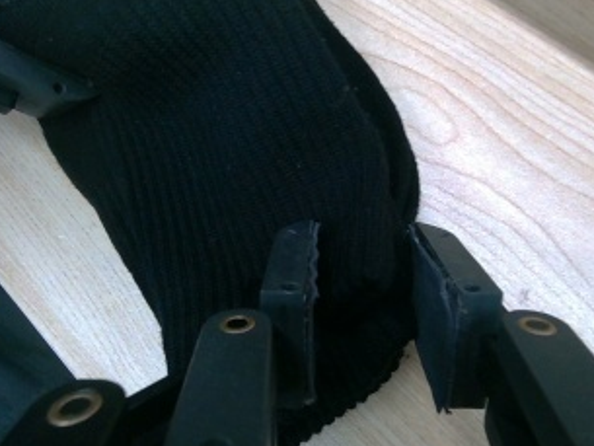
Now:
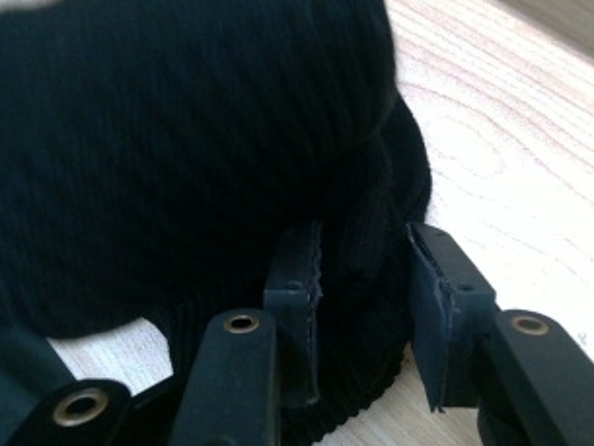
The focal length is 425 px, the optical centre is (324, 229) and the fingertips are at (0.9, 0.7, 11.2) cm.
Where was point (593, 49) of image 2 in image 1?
[543, 24]
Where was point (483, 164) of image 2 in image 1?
[439, 133]
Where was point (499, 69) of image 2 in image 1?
[456, 41]
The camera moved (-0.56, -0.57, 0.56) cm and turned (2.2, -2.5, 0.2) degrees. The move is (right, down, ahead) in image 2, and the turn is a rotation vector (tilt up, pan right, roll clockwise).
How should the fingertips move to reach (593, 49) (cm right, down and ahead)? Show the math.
In image 1: (543, 24)
Lens distortion: small
Without the rotation = (543, 24) rotated by (-2.2, 2.5, -0.2) degrees = (562, 38)
Parallax in x = 562 − 593 = -31 px
Pixels from centre = 562 − 324 = 238 px
Depth = (focal length × move right − pixels from centre × move ahead) ÷ parallax = (425 × (-0.56) − 238 × 0.56) ÷ (-31) = (-238 − 133.28) ÷ (-31) = -371.28 ÷ (-31) = 12.0 cm
Right of the camera = (x − centre x) × depth ÷ focal length = (593 − 324) × 12.0 ÷ 425 = 7.6 cm
Down from the camera = (y − centre y) × depth ÷ focal length = (49 − 229) × 12.0 ÷ 425 = -5.1 cm
Offset = (right, down, depth) − fingertips = (7.6, -5.1, 12.0) − (0.9, 0.7, 11.2) = (6.7, -5.8, 0.8) cm
Between the fingers? no
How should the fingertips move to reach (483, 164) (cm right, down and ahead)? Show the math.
In image 1: (439, 133)
Lens distortion: small
Without the rotation = (439, 133) rotated by (-2.2, 2.5, -0.2) degrees = (458, 148)
Parallax in x = 458 − 483 = -25 px
Pixels from centre = 458 − 324 = 134 px
Depth = (focal length × move right − pixels from centre × move ahead) ÷ parallax = (425 × (-0.56) − 134 × 0.56) ÷ (-25) = (-238 − 75.04) ÷ (-25) = -313.04 ÷ (-25) = 12.5 cm
Right of the camera = (x − centre x) × depth ÷ focal length = (483 − 324) × 12.5 ÷ 425 = 4.7 cm
Down from the camera = (y − centre y) × depth ÷ focal length = (164 − 229) × 12.5 ÷ 425 = -1.9 cm
Offset = (right, down, depth) − fingertips = (4.7, -1.9, 12.5) − (0.9, 0.7, 11.2) = (3.8, -2.6, 1.3) cm
Between the fingers? no
